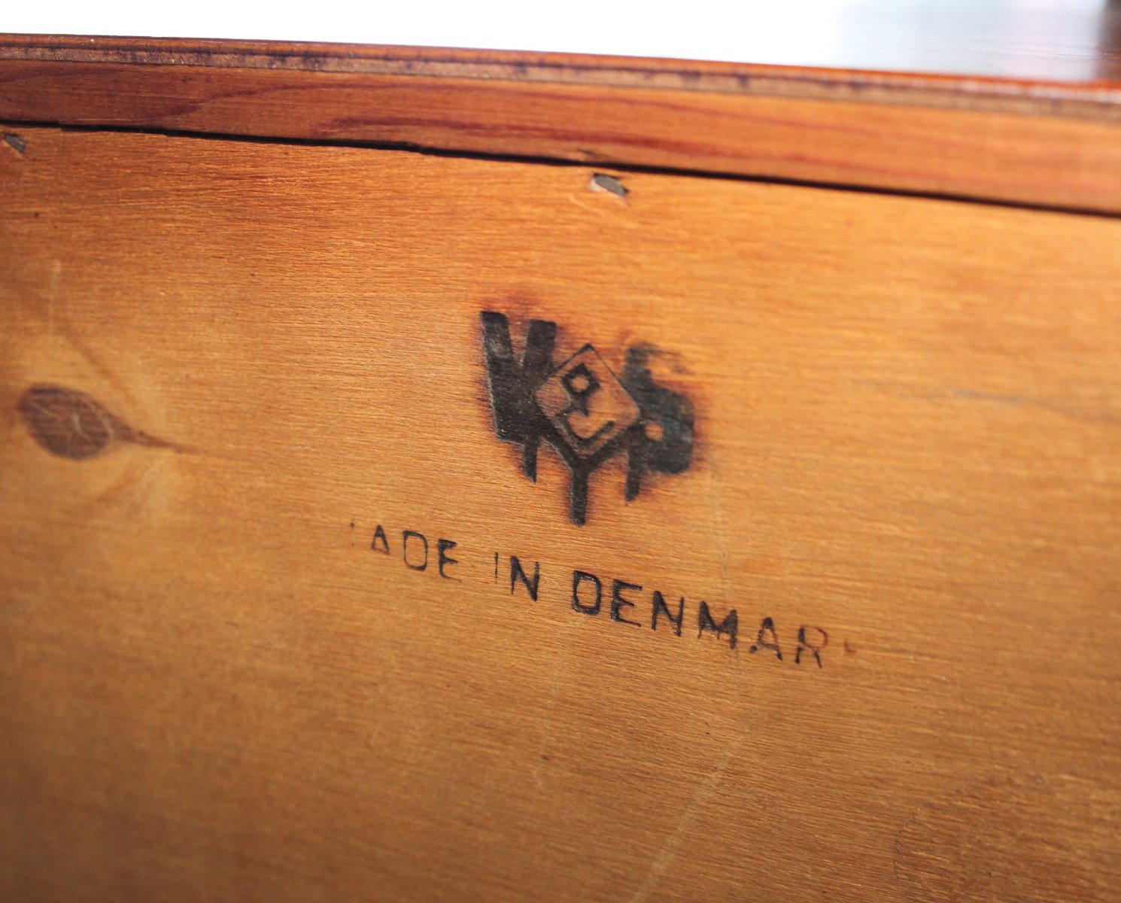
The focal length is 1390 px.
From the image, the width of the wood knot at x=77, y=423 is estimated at 0.4 inches.
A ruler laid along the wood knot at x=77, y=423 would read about 0.9 inches.
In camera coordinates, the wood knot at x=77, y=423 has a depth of 8.1 inches.
